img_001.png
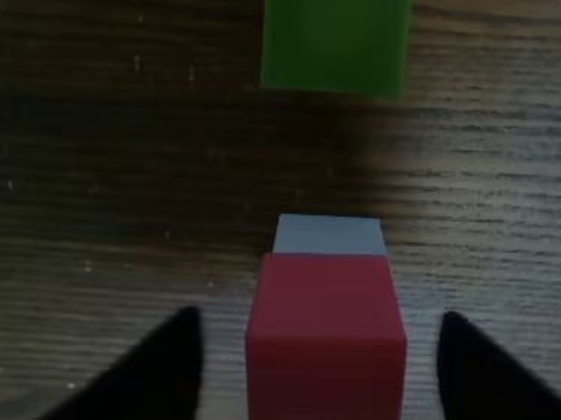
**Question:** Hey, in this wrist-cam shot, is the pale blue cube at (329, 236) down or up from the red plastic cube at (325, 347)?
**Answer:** up

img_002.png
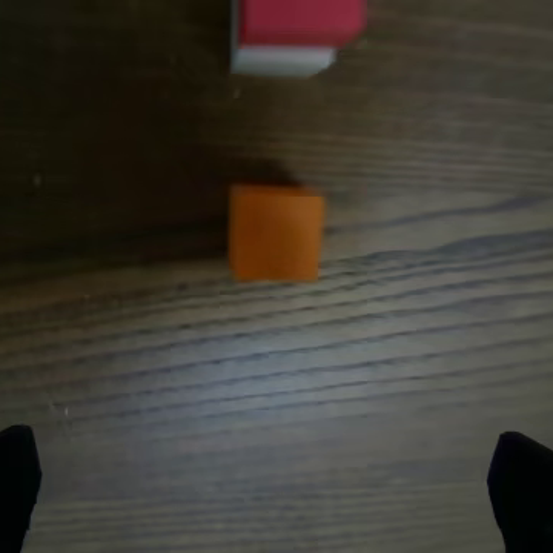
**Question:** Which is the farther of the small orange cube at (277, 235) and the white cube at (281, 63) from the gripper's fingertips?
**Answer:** white cube

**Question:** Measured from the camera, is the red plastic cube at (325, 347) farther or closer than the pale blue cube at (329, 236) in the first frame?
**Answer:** closer

